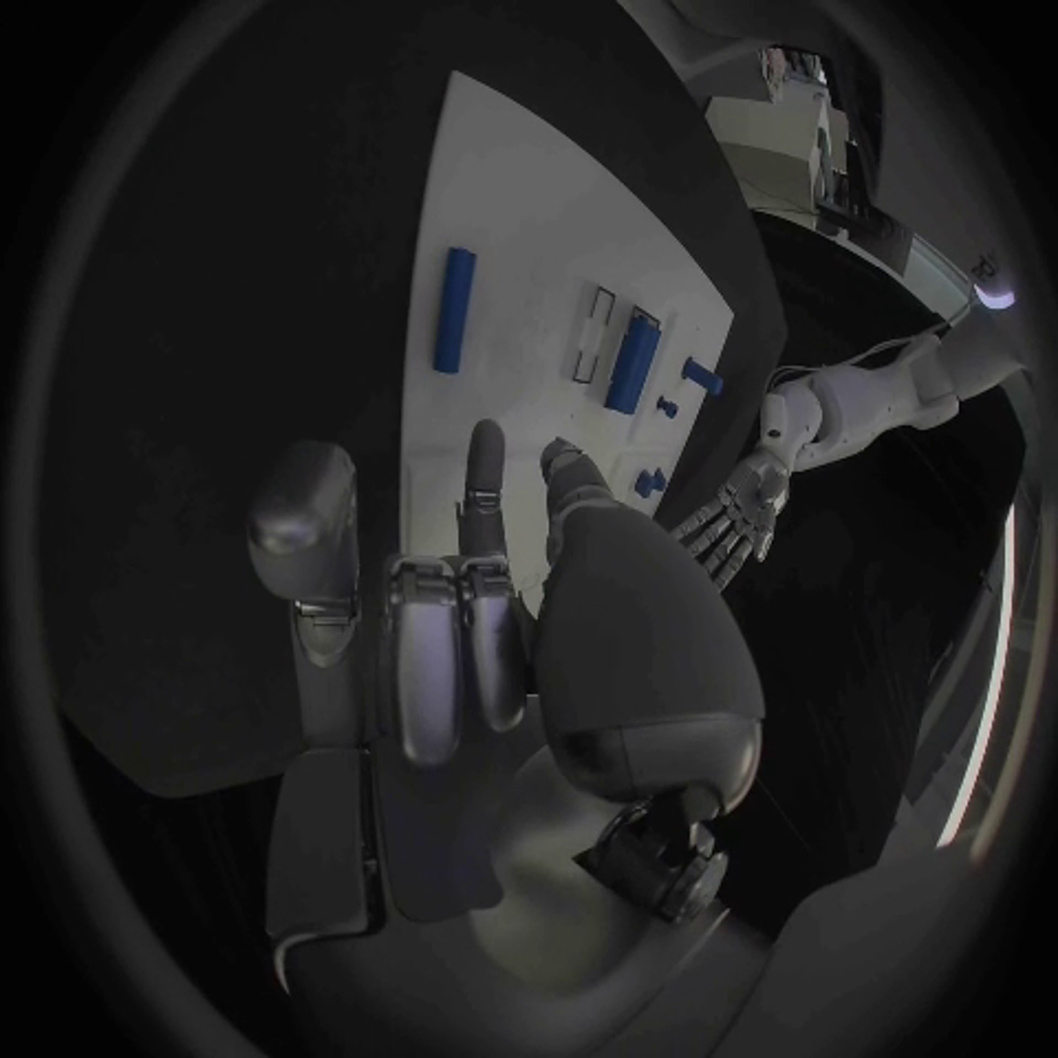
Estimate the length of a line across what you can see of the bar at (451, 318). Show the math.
True size ≈ 5.1 cm
Edges: (443, 373), (463, 247)
Apparent size = √((463 − 443)² + (373 − 247)²) = 128 px
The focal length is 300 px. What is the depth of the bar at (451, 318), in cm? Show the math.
Distance = focal length × true size ÷ apparent size = 300 × 5.1 ÷ 128 = 12.0 cm
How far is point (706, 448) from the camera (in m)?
0.450
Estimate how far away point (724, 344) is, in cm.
32.7
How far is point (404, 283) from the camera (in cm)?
12.0
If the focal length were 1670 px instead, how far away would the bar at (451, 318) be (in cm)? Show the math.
Distance = focal length × true size ÷ apparent size = 1670 × 5.1 ÷ 128 = 66.5 cm
